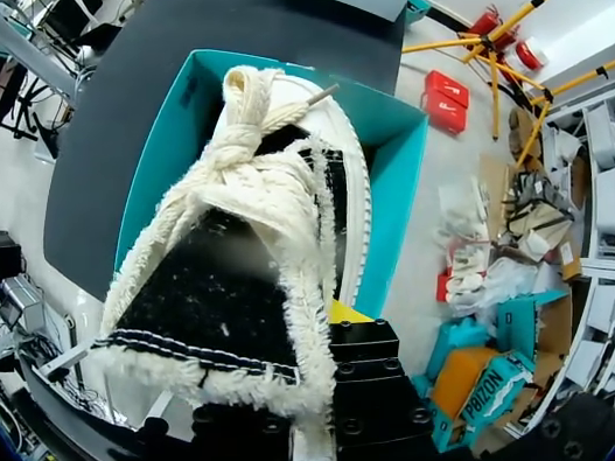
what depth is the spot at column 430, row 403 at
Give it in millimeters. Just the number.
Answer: 998
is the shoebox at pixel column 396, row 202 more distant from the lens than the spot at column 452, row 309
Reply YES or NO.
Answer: NO
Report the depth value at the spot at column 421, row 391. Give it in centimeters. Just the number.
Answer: 109.7
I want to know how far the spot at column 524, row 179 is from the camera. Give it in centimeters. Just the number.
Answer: 105.4
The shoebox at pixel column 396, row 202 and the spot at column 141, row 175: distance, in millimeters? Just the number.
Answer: 281
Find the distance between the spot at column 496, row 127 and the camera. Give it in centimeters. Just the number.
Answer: 117.2
